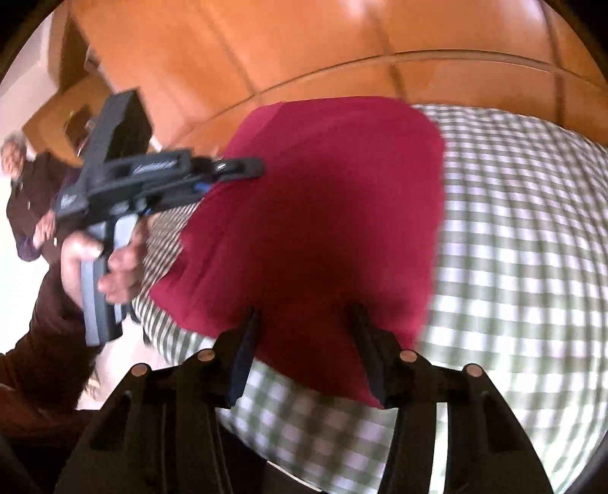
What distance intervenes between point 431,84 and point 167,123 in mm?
1045

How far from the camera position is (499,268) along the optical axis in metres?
0.144

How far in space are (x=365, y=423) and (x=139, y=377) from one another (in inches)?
5.93

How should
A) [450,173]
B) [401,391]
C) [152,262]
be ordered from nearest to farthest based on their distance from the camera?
1. [401,391]
2. [450,173]
3. [152,262]

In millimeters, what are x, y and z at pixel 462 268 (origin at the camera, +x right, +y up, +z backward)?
(130, -11, -159)

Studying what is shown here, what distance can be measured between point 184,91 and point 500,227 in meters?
0.965

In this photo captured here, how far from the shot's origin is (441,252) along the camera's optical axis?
0.173 m

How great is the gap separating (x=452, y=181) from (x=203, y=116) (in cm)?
85.7

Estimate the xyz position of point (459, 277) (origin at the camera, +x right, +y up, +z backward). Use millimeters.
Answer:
(125, -18, -156)

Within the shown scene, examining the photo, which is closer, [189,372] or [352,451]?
[189,372]

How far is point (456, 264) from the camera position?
6.40 inches

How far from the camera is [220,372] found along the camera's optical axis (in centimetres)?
6.9

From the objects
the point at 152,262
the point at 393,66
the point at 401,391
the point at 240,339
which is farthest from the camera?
the point at 152,262

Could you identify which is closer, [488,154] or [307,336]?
[307,336]

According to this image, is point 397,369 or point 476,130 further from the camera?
point 476,130

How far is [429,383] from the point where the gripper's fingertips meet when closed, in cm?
8.2

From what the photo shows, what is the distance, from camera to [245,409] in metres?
0.180

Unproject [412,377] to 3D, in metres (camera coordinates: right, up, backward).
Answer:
(0.035, -0.039, -0.062)

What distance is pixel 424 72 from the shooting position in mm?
320

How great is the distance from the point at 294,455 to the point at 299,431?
2.5 centimetres

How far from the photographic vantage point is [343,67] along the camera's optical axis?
39.8 cm

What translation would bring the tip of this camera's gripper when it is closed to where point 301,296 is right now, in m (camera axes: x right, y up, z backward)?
(-0.002, 0.012, -0.006)

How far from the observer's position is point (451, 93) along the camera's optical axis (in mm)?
324

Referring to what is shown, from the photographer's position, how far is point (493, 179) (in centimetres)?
19.9

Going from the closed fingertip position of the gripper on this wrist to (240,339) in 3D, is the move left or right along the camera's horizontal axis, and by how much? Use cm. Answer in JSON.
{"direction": "left", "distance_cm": 2.6}

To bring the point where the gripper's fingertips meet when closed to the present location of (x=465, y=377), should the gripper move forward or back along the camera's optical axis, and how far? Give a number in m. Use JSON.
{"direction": "back", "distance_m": 0.072}

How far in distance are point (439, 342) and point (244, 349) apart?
13.1 centimetres
